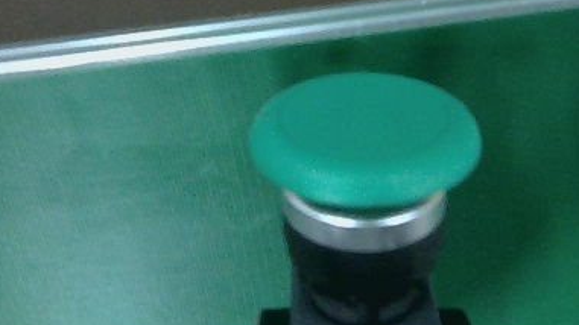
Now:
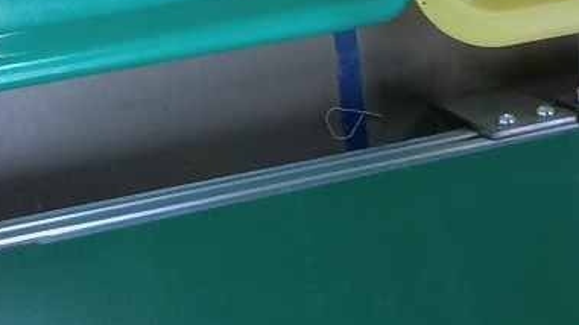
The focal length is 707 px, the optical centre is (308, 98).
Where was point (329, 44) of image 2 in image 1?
out of view
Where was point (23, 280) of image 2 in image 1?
[243, 103]
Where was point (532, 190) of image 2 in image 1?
out of view
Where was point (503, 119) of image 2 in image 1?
out of view
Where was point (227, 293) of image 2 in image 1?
[556, 156]
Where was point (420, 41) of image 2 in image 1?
out of view
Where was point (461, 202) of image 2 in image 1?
out of view
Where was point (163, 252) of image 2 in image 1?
[464, 80]
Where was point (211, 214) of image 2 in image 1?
[555, 24]
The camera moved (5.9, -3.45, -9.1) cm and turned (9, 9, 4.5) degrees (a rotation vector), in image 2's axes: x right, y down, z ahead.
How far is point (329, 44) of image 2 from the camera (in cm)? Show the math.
In image 1: out of view, so can't triangulate
Depth ≈ 30.4 cm
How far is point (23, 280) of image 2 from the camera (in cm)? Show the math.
In image 1: (243, 103)
Lens distortion: small
Without the rotation = (243, 103) rotated by (-9, -9, -4.5) degrees = (132, 227)
Parallax in x = 132 - 23 = 109 px
Pixels from centre = 132 - 308 = -176 px
Depth = (focal length · move right - pixels from centre · move ahead) / parallax = (707 · 5.9 - (-176) · (-9.1)) / 109 = (4171.3 - 1601.6) / 109 = 2569.7 / 109 = 23.6 cm
